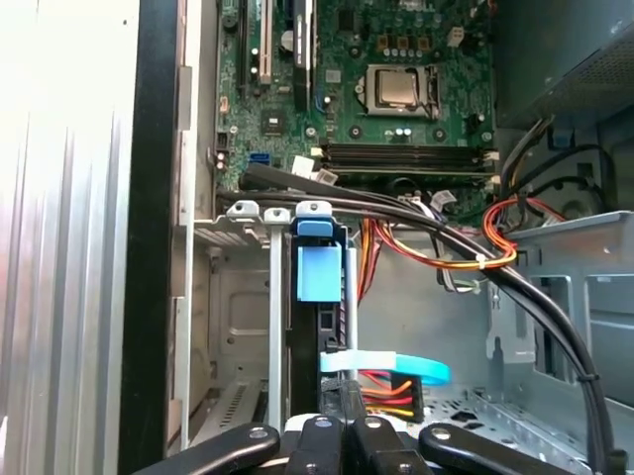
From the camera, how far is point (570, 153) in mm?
327

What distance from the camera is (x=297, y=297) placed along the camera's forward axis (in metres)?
0.188

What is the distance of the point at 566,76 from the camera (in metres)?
0.270

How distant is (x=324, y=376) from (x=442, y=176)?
0.200 meters

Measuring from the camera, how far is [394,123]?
1.125 ft

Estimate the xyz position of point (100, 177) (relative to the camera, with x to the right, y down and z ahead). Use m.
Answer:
(-0.192, -0.058, 0.343)

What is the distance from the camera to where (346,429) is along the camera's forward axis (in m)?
0.118

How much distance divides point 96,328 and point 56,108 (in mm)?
200

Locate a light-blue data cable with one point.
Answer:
(396,367)

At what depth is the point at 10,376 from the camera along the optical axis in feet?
1.062

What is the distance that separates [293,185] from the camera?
0.264 metres

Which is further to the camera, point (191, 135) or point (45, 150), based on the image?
point (45, 150)

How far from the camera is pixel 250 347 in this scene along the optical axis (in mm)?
332

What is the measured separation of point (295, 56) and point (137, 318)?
204mm

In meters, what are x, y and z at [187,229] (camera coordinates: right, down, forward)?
(-0.058, -0.006, 0.176)

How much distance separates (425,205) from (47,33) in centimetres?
37.5

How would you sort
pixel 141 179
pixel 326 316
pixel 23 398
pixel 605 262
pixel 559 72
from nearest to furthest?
pixel 141 179, pixel 326 316, pixel 605 262, pixel 559 72, pixel 23 398

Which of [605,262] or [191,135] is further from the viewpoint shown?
[605,262]
